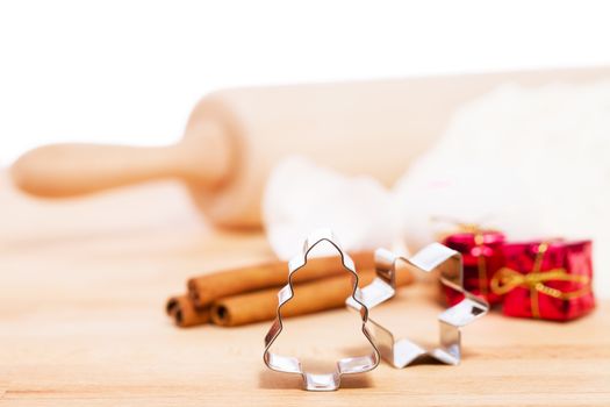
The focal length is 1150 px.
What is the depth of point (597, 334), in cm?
42.8
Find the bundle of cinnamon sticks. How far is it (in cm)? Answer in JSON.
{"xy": [264, 286], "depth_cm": 47.3}
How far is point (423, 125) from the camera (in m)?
0.676
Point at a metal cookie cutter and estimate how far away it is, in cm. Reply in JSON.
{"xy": [278, 326], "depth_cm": 37.0}
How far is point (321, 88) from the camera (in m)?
0.695
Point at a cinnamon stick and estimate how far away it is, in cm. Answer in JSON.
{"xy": [295, 305], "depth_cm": 45.8}
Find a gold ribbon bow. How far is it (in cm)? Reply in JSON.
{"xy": [538, 281], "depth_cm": 43.8}
